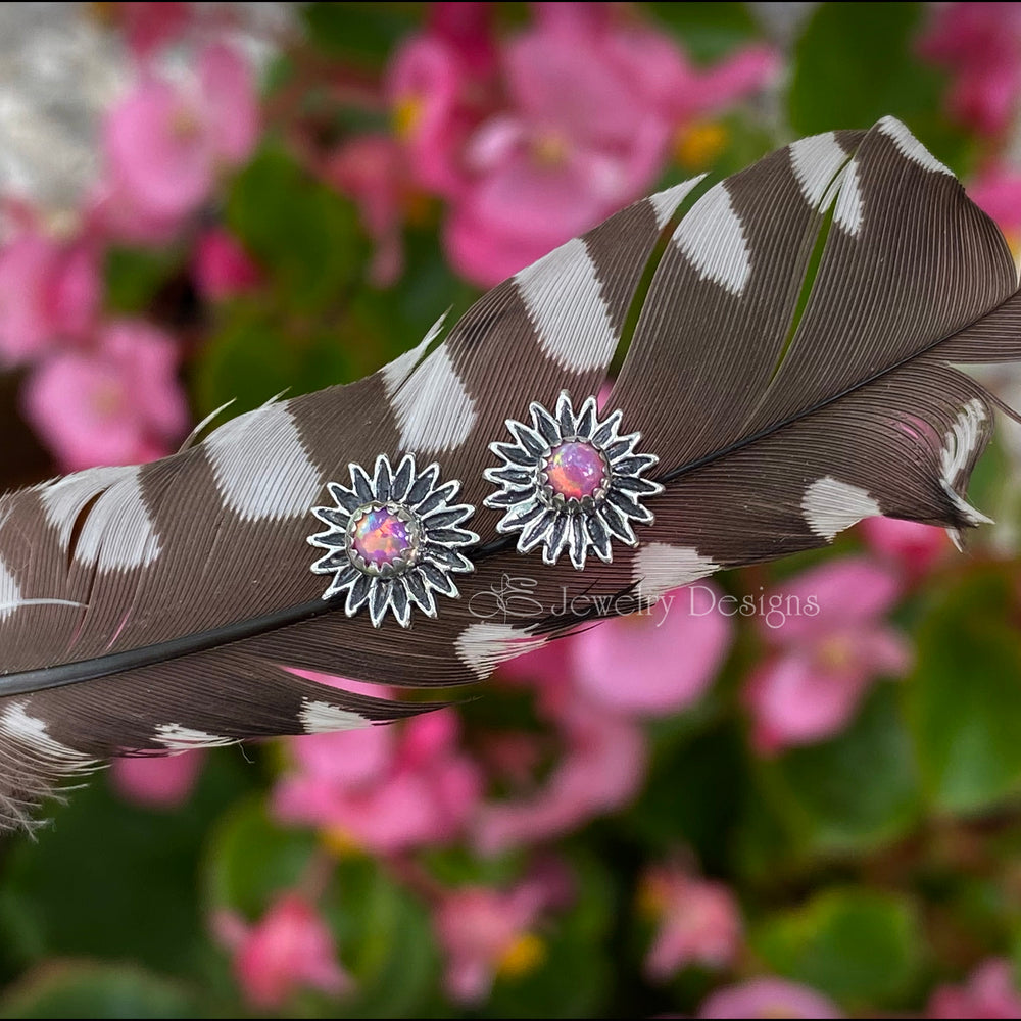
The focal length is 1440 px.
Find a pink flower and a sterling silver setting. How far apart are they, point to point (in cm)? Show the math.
Pink flower: pixel (576, 133), depth ≈ 16.3 cm
Sterling silver setting: pixel (565, 492), depth ≈ 9.3 cm
Difference across the image ≈ 4.2 cm
Depth difference = 16.3 − 9.3 = 7.0 cm
Straight-line distance = √(difference across the image² + depth difference²) = √(4.2² + 7.0²) = 8.2 cm
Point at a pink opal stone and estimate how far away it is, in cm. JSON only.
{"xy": [381, 536], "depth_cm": 9.5}
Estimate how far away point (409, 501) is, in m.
0.096
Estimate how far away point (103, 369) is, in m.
0.181
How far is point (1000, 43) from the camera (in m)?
0.179
